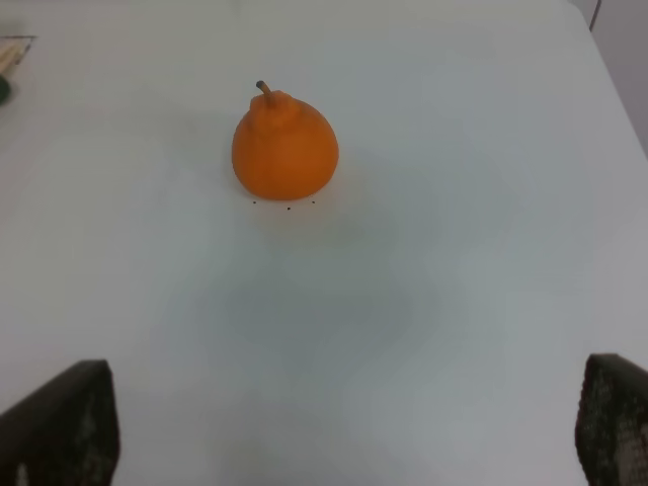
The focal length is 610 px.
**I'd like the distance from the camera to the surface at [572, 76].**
~613 mm.

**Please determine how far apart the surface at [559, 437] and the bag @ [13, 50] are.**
~580 mm.

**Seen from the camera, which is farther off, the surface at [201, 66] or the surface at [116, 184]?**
The surface at [201, 66].

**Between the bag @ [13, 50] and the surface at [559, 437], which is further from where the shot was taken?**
The bag @ [13, 50].

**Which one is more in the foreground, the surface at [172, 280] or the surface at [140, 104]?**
The surface at [172, 280].

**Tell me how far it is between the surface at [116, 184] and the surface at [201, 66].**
~170 mm.

